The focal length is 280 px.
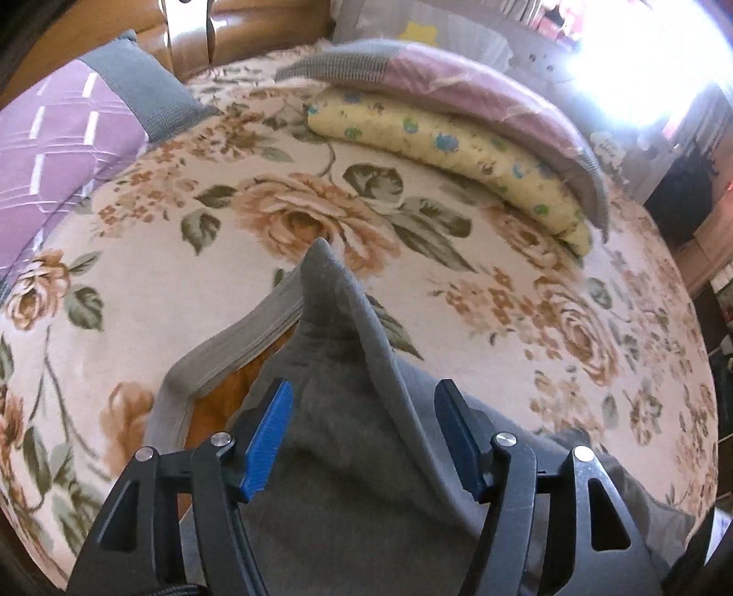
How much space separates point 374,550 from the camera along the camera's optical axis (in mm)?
132

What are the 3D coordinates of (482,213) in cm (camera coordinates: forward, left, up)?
(35.5, -16.7, 13.6)

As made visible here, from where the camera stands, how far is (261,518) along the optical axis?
0.14 meters

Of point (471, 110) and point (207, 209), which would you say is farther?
point (471, 110)

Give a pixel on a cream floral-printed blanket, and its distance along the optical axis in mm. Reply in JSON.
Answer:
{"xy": [192, 284], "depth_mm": 214}

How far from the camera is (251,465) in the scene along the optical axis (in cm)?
6.6

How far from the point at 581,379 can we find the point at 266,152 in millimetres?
497

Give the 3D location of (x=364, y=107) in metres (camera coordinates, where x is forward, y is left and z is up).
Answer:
(0.326, -0.002, 0.289)

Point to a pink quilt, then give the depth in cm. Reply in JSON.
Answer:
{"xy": [458, 87], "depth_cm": 27.3}

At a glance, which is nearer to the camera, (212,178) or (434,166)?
(212,178)

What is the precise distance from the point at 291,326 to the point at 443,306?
0.473 ft

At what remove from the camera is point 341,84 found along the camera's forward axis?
0.32 metres

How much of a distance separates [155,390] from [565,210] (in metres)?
0.54

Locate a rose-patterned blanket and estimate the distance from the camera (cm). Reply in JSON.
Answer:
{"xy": [481, 293], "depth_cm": 28.1}

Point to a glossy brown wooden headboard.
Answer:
[257,34]

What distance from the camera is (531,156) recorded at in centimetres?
32.2

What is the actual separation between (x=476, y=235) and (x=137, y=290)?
37.8 cm

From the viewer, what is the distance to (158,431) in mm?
141

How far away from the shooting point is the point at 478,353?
0.801ft

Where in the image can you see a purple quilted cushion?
(60, 151)

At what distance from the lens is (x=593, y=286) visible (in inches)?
13.57

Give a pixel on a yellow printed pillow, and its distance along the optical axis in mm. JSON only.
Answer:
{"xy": [458, 151], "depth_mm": 323}

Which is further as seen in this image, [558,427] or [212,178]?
[212,178]
